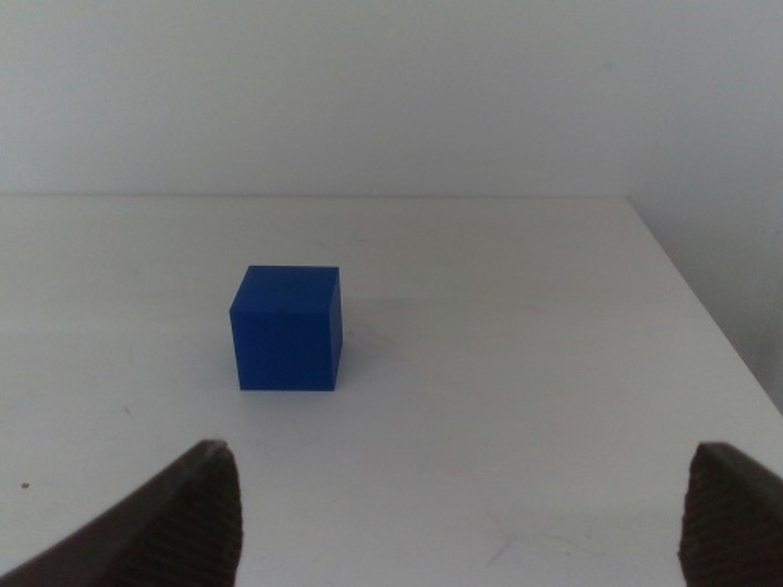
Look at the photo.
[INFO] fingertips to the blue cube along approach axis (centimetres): 25.4
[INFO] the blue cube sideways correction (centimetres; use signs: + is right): -8.2
